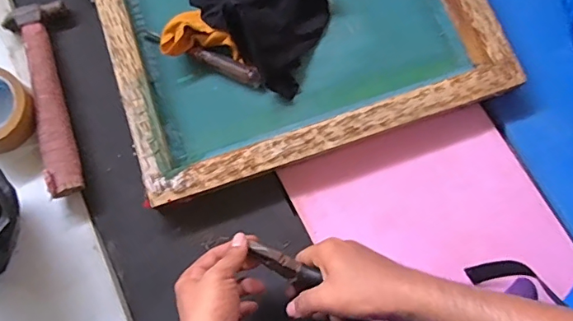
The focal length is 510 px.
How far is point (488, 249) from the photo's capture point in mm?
608

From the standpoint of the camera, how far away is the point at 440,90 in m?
0.623

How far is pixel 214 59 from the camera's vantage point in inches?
24.85

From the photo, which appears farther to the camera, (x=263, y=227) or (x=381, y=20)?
(x=381, y=20)

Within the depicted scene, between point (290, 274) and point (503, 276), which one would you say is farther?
point (503, 276)

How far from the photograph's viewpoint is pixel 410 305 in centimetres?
44.0

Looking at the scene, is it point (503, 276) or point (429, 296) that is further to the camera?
point (503, 276)

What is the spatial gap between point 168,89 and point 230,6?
135mm

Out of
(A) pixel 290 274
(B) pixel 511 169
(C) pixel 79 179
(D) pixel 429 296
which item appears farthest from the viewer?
(B) pixel 511 169

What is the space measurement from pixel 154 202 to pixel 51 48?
0.250m

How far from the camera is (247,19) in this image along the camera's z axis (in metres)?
0.597

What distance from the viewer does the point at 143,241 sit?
596mm

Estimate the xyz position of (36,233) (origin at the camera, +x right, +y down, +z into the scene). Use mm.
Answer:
(-297, 87, 583)

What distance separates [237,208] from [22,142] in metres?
0.277

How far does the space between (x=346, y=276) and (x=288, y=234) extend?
0.144 metres

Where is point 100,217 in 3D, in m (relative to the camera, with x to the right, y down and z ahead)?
(-0.225, 0.069, 0.597)

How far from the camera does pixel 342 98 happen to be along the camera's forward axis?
0.653 metres

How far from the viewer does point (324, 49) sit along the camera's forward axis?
2.201 feet

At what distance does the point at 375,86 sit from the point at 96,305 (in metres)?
0.435

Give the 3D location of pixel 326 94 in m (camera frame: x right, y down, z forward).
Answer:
(0.050, -0.086, 0.655)

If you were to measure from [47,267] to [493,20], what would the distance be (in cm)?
62.2

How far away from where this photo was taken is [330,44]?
673 mm

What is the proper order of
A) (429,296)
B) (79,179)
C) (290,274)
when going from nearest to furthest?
(429,296) → (290,274) → (79,179)
